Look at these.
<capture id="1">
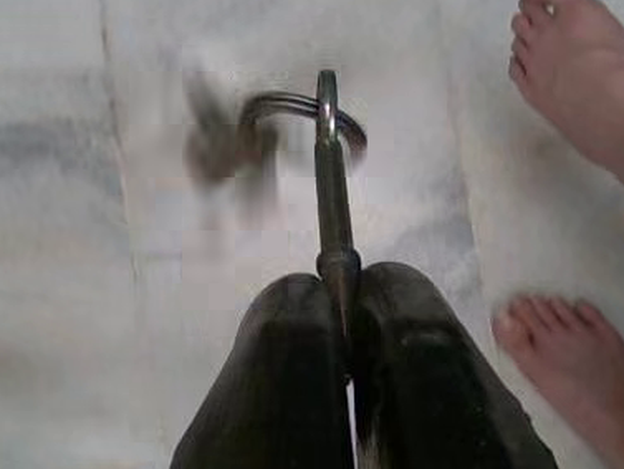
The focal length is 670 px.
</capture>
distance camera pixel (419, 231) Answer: 63.5 centimetres.
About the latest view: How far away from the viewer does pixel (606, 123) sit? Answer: 45.1 centimetres.
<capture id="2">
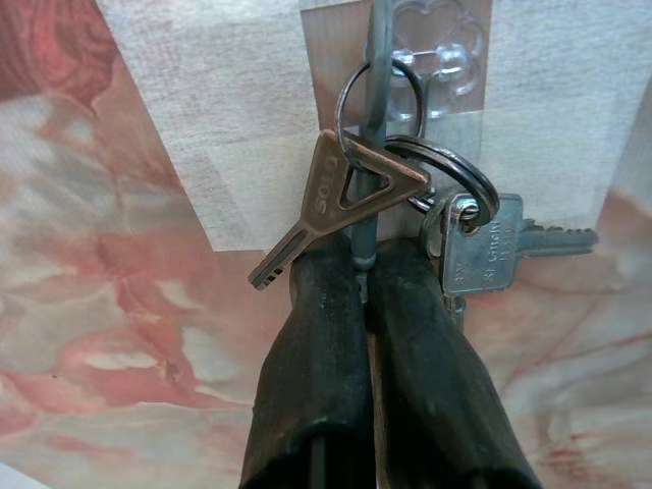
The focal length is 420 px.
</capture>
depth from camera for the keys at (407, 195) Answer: 7.8 centimetres.
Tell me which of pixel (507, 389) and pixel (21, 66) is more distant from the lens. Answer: Pixel (507, 389).
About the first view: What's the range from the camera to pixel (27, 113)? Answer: 65.3 centimetres.
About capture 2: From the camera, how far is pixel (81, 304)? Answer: 13.6 centimetres.
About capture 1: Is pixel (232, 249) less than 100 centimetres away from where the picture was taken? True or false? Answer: True.
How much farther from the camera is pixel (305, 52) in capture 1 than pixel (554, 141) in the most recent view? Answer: 55.1 centimetres.
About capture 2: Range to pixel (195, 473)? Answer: 25.1 centimetres.
